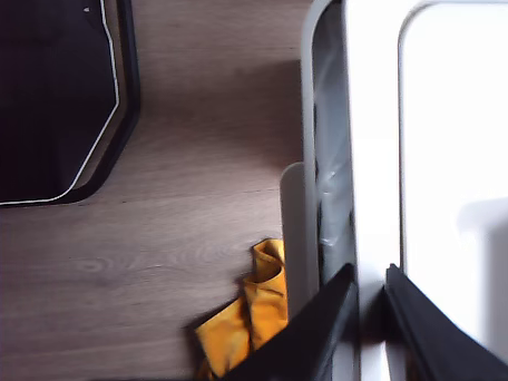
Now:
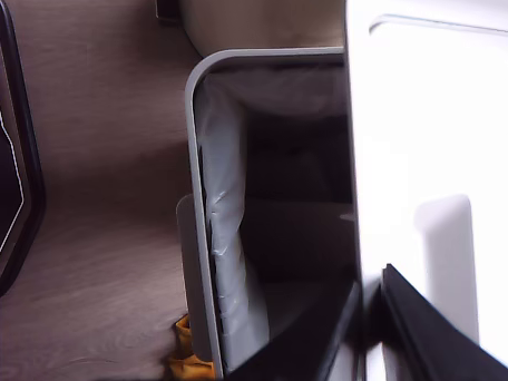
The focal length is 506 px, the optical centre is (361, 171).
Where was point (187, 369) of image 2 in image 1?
[260, 293]
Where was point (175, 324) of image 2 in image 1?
[253, 247]
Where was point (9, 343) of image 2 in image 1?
[96, 240]
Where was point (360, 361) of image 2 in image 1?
moved
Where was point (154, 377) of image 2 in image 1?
[227, 296]
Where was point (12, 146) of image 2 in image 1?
[112, 45]
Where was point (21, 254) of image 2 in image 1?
[114, 155]
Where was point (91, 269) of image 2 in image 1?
[179, 180]
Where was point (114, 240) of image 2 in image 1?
[203, 154]
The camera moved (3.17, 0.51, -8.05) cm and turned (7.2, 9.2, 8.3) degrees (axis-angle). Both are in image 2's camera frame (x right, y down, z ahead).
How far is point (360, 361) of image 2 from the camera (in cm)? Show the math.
Match in image 1: it moved, so can't triangulate
Depth ≈ 11.8 cm
